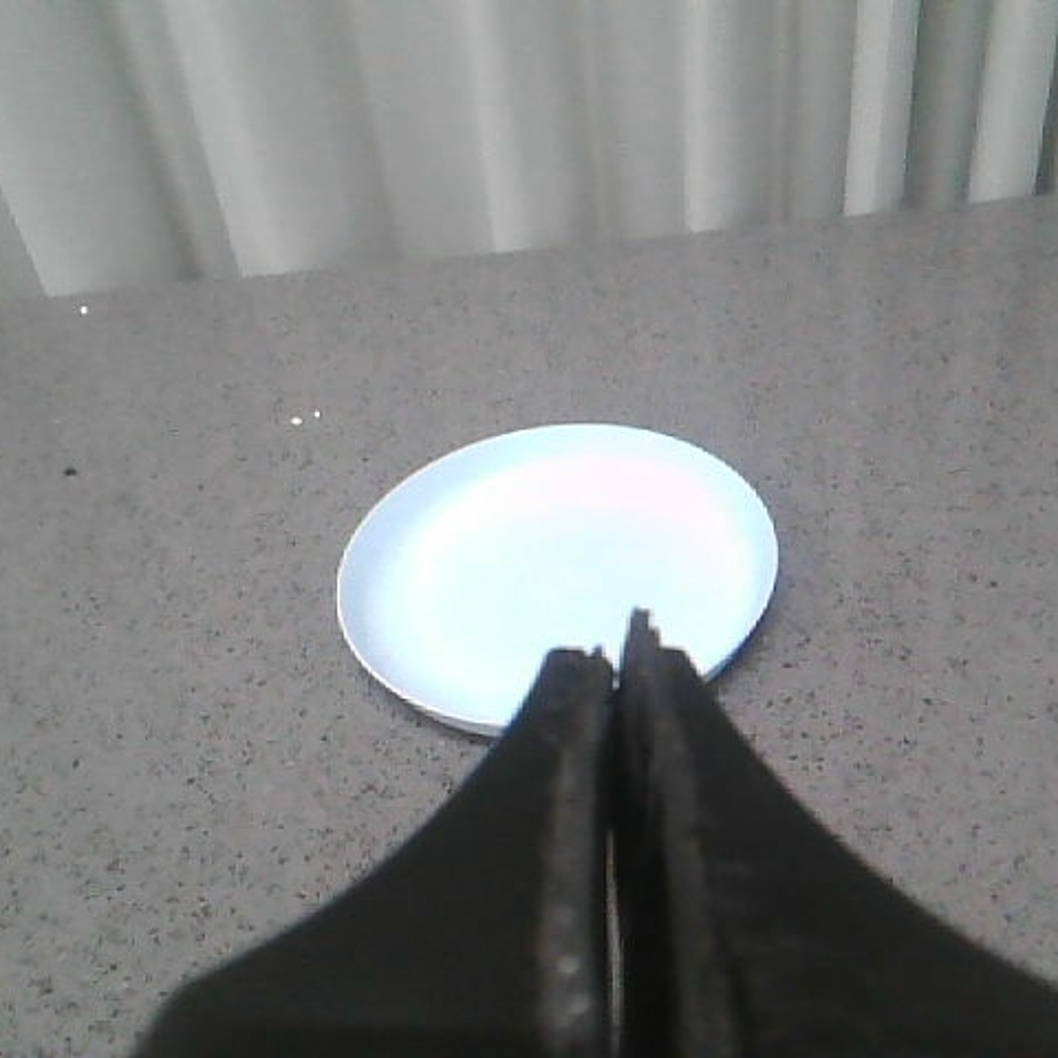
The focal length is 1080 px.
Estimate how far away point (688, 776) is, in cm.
9.0
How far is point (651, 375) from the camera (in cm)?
58.9
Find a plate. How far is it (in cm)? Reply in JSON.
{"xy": [519, 549], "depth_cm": 48.4}
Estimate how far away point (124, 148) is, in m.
0.672
